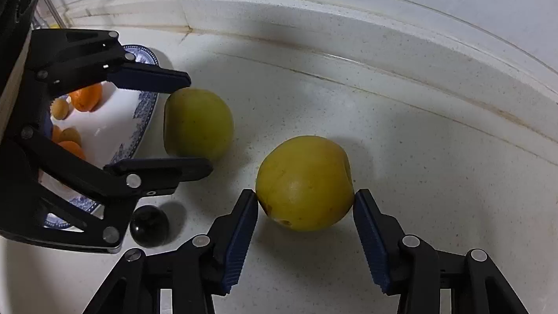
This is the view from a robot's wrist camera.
| the yellow fruit at (305, 190) breadth | 4.5 cm |
| the blue-patterned white plate at (112, 129) distance from lens | 16.3 cm |
